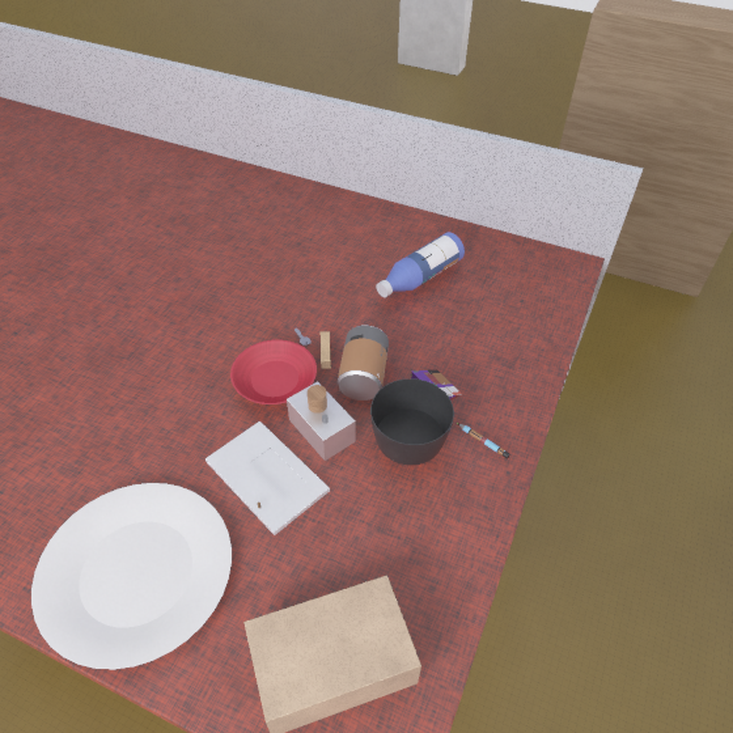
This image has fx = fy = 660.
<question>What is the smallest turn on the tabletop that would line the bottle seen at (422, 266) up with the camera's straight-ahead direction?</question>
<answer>Around 47°.</answer>
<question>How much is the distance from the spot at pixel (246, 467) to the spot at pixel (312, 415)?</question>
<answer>Around 0.126 m.</answer>
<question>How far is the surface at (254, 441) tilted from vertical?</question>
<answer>Around 90°.</answer>
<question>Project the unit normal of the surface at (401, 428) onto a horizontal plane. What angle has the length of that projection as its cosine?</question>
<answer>Around 90°.</answer>
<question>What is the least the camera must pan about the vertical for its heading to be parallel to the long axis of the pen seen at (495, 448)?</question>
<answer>Around 50°.</answer>
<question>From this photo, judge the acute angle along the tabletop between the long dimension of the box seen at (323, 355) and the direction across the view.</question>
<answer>Around 87°.</answer>
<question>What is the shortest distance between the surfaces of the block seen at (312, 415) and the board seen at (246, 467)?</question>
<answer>Around 0.029 m.</answer>
